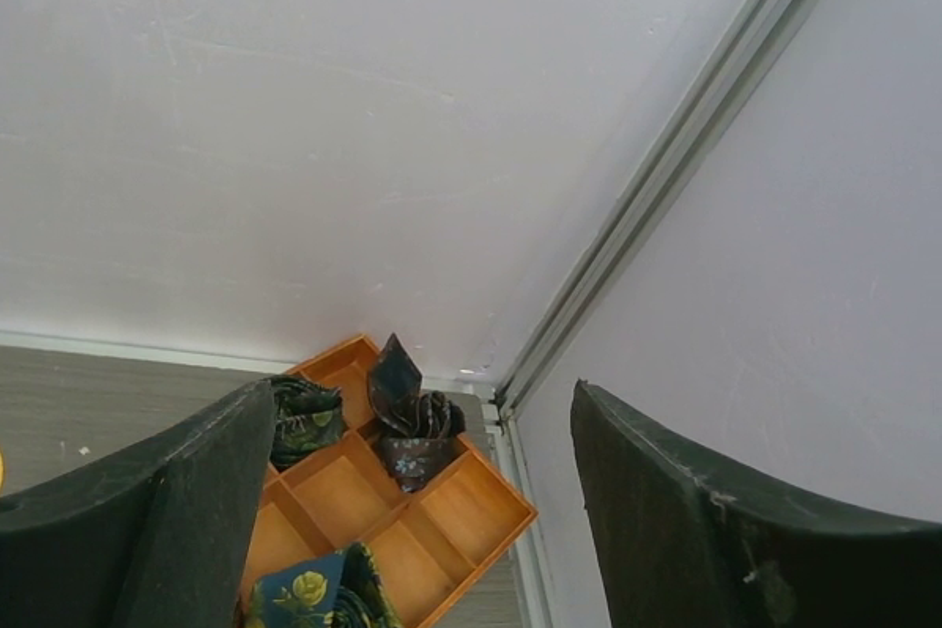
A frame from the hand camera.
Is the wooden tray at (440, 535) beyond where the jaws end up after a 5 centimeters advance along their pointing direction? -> yes
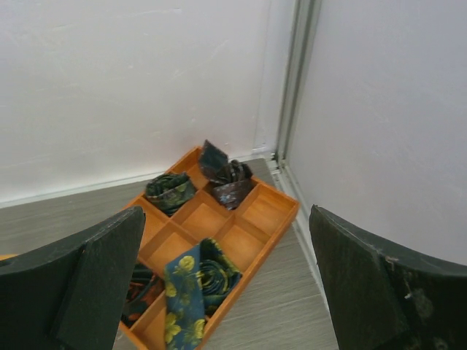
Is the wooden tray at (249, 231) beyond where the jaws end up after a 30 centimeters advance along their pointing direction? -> no
